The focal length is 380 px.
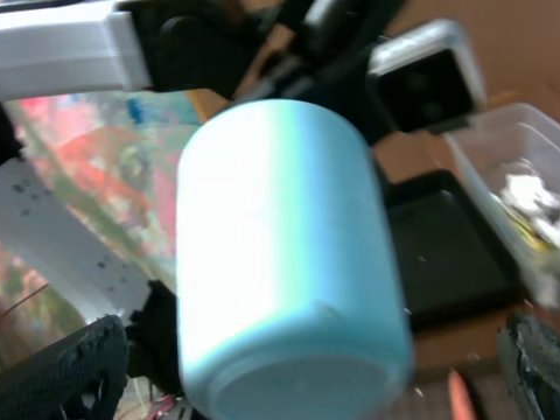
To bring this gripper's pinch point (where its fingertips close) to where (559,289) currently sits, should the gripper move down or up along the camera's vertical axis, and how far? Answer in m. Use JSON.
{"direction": "down", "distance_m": 0.047}

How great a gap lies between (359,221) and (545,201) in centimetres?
48.6

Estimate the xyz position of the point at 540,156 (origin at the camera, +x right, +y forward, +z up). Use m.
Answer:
(0.390, 0.537, 0.080)

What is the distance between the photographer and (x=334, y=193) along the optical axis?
0.113m

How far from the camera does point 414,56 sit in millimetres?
166

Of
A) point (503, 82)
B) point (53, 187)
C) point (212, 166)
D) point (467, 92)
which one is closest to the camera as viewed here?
point (212, 166)

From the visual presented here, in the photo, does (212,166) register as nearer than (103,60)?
Yes

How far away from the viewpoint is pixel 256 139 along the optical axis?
0.122 metres

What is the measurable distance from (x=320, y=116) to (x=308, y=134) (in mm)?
13

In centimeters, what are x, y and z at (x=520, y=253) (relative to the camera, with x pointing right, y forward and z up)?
(24.7, 37.0, -4.5)

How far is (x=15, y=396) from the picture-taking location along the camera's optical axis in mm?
64

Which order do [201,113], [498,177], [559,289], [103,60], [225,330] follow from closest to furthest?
[225,330]
[103,60]
[559,289]
[498,177]
[201,113]

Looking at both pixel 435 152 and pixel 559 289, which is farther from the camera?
pixel 435 152

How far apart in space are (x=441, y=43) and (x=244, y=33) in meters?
0.128

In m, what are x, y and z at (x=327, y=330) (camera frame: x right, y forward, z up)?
(0.011, 0.087, -0.028)

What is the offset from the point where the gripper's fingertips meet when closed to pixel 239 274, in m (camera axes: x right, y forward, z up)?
(-0.016, 0.003, 0.018)

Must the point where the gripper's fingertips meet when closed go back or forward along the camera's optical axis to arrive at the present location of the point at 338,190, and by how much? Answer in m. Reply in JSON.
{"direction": "forward", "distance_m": 0.020}

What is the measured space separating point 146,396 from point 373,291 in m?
0.487

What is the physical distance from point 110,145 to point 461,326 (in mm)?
936

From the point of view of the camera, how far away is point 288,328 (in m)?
0.087

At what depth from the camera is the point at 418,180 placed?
620mm

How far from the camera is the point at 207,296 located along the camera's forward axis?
10.0 centimetres

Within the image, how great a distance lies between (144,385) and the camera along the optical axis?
492 mm

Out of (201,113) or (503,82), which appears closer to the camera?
(503,82)

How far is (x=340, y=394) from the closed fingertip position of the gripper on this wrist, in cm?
2.0

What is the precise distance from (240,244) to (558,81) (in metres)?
0.923

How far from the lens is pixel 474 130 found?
22.77 inches
